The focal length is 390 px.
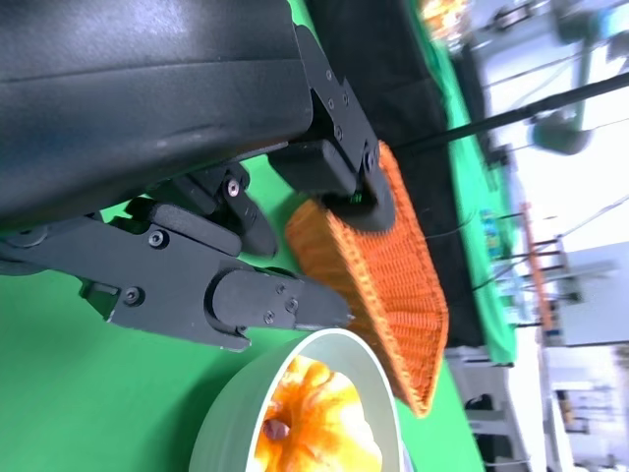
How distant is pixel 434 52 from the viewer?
0.772 metres

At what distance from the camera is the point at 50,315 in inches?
8.43

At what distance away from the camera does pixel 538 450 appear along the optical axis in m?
1.230

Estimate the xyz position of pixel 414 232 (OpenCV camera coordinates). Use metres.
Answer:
(0.121, -0.006, 0.505)

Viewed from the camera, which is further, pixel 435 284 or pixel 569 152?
pixel 569 152

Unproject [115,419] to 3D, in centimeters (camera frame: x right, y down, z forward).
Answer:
(-12.6, 11.1, 23.2)

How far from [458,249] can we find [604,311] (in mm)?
612

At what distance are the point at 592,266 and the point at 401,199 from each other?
1.162m

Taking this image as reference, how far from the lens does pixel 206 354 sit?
0.971 ft

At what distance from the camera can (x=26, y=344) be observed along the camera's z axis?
0.202m

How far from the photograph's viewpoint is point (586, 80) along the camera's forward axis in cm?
111.8

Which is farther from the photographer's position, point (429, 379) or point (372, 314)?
point (429, 379)

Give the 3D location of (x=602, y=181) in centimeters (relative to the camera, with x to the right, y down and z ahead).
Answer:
(114.7, -22.6, 155.0)

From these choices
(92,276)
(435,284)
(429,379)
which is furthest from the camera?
(435,284)

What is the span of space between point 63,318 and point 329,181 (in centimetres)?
19.0

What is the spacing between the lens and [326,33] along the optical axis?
0.780 meters

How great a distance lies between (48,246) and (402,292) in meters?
0.498

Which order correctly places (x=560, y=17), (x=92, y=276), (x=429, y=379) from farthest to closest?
(x=560, y=17), (x=429, y=379), (x=92, y=276)

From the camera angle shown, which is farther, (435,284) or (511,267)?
(511,267)

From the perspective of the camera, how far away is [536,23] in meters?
1.244

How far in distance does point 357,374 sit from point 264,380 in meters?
0.135

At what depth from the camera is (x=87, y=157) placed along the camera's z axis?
5.1 centimetres

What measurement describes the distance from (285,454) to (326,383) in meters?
0.046
